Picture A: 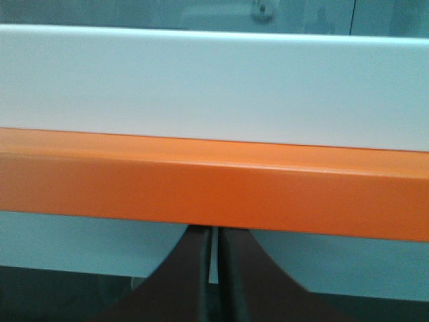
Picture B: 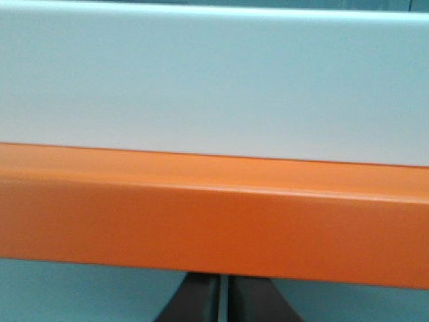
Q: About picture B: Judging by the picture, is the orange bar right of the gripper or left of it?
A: Right.
